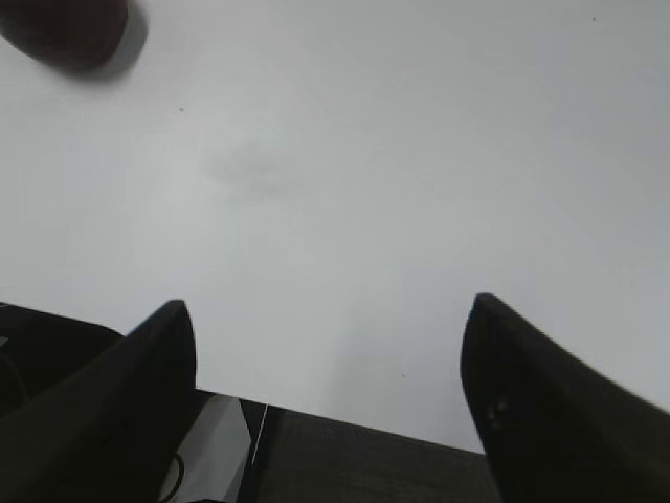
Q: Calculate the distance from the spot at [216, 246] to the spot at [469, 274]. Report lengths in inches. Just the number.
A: 5.6
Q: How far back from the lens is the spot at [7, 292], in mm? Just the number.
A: 291
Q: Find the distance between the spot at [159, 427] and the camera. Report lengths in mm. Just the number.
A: 99
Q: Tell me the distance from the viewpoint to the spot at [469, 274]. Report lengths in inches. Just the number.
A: 11.1
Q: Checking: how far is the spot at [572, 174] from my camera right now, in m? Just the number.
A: 0.286
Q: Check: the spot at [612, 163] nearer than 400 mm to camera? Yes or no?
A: yes
